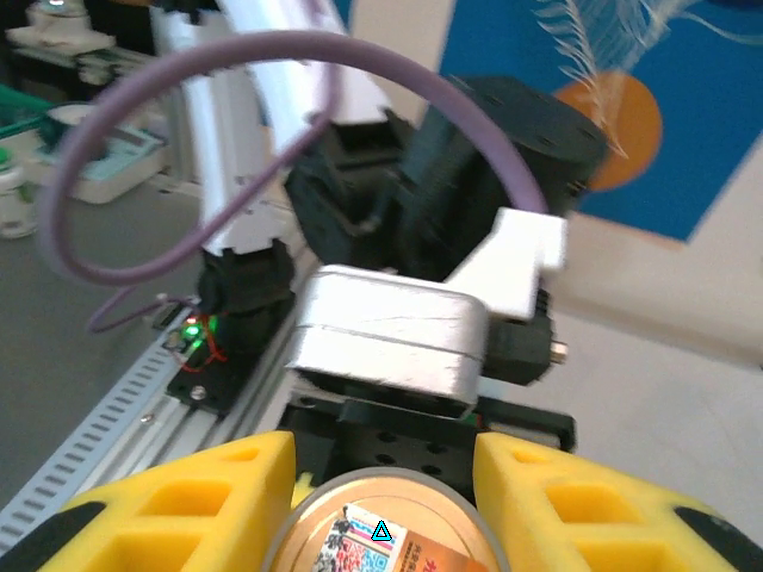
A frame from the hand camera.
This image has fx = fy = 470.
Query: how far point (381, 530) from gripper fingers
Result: 2.0 centimetres
